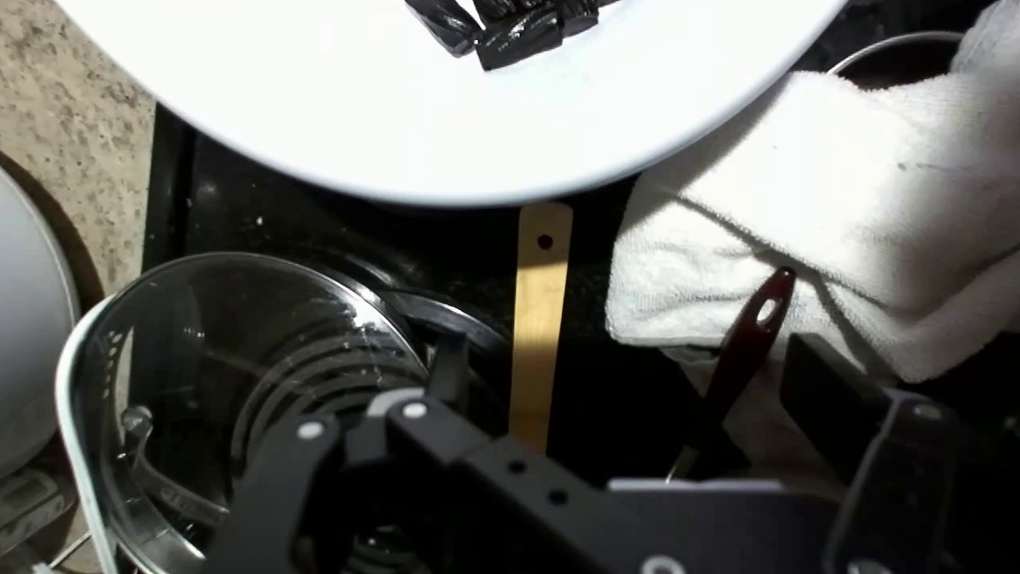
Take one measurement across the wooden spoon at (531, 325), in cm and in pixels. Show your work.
True size ~ 2.7 cm
Edge pixels: (513, 324), (562, 328)
Apparent size = sqrt((562 - 513)**2 + (328 - 324)**2) = 49 px
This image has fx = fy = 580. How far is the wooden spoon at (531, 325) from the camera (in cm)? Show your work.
Distance = focal length * true size / apparent size = 580 * 2.7 / 49 = 32.0 cm
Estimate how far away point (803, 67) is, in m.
0.273
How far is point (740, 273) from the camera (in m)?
0.256
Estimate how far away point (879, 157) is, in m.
0.221
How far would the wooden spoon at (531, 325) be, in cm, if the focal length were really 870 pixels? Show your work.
Distance = focal length * true size / apparent size = 870 * 2.7 / 49 = 47.9 cm
